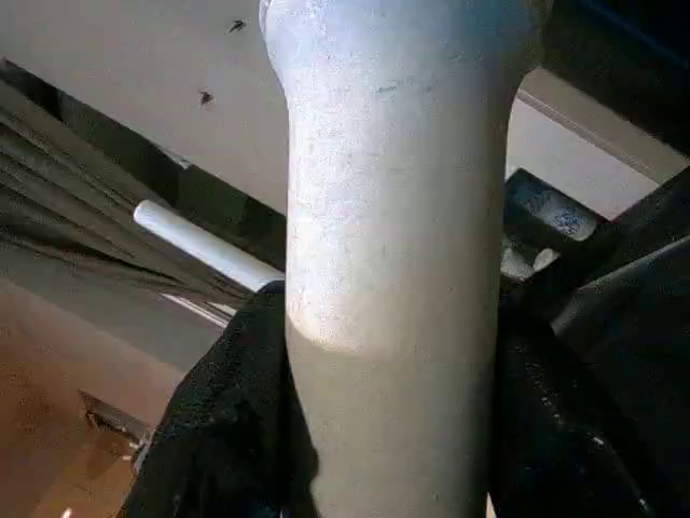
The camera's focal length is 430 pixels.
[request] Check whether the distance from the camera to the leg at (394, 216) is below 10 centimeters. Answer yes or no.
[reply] yes
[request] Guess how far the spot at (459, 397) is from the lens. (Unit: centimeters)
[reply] 7.4 centimeters
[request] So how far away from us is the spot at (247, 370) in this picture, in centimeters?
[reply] 7.1 centimeters
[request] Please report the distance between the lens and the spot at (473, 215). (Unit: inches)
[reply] 2.9 inches
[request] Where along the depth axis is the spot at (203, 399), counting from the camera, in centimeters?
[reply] 6.5 centimeters
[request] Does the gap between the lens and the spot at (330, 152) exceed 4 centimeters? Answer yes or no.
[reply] yes
